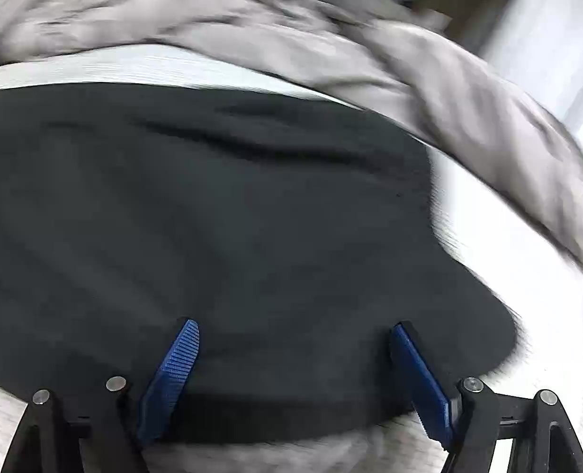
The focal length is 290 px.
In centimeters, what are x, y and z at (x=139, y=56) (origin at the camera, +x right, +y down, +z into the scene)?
(-26.6, -32.1, 38.8)

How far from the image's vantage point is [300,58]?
1.584ft

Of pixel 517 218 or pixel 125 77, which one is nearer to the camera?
pixel 125 77

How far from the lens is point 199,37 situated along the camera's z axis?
468 mm

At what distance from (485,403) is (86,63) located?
0.57m

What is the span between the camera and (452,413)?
0.06 m

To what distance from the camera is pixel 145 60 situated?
1.222ft

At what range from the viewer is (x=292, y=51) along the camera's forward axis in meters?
0.48

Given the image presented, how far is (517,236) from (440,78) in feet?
1.05

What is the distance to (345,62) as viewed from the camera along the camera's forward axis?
0.48m

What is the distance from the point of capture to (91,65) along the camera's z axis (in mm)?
316

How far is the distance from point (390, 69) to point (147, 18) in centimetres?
51.7

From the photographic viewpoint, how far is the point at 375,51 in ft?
1.66

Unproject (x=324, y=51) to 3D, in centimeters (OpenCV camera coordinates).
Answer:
(6.4, -36.2, 48.4)

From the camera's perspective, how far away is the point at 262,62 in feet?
1.58

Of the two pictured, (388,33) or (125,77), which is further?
(388,33)

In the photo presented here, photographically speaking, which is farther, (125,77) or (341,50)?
(341,50)

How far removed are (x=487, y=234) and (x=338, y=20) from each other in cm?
54.6

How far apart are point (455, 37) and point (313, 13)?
2.69 metres

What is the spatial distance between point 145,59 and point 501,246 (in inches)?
23.89

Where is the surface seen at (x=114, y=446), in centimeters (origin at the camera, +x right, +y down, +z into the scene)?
(-4.2, 4.9, 4.5)
